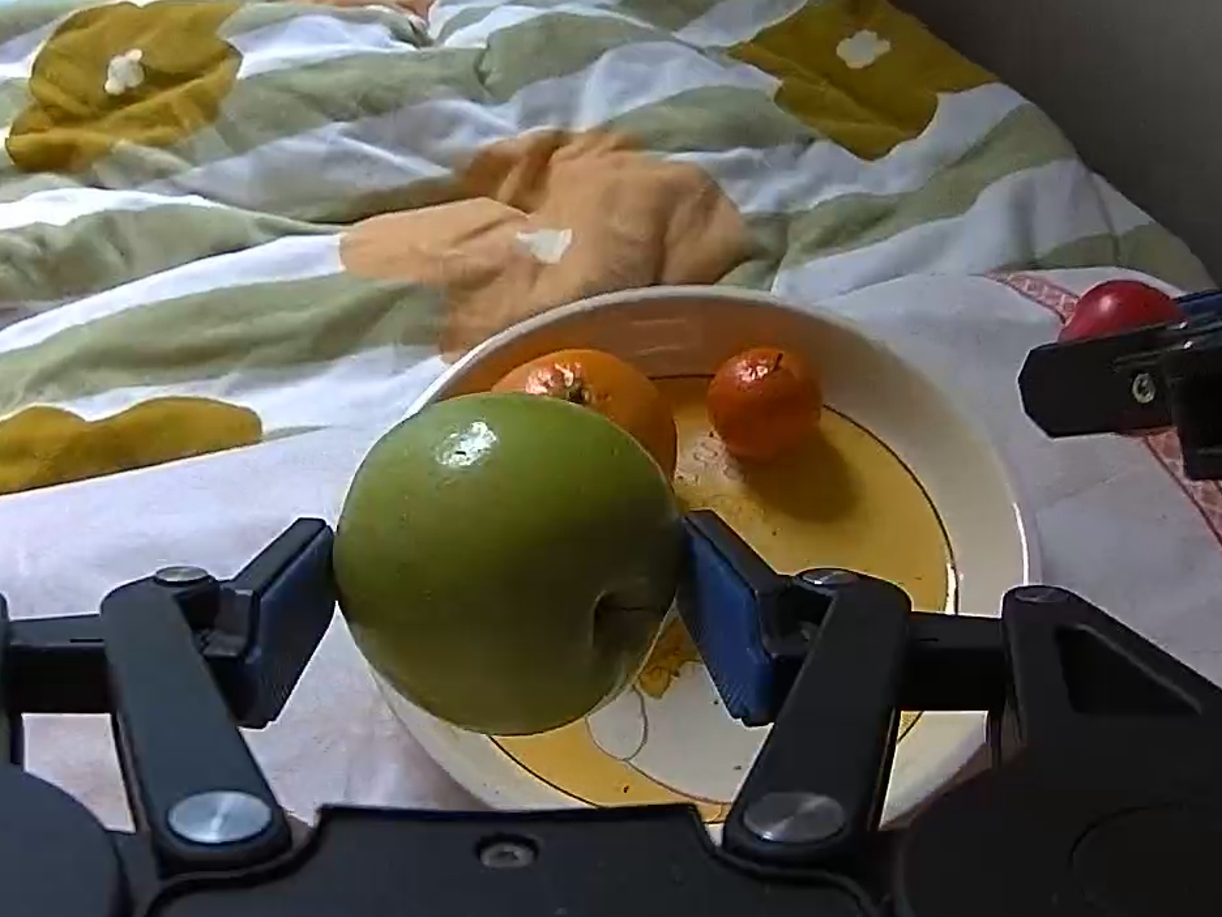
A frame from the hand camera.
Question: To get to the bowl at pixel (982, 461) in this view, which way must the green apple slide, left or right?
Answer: right

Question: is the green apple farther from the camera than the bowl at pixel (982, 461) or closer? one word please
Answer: closer

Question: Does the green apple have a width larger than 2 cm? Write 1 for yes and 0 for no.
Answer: 1

